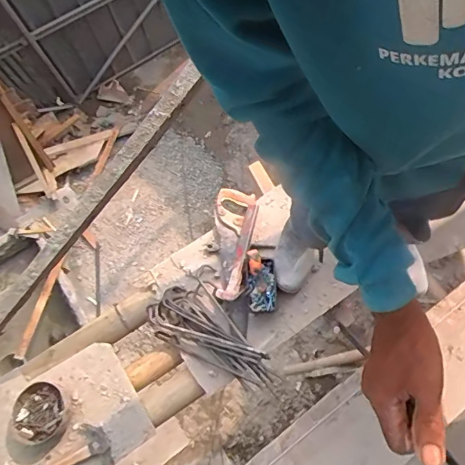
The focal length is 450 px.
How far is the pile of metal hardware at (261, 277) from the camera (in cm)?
123.1
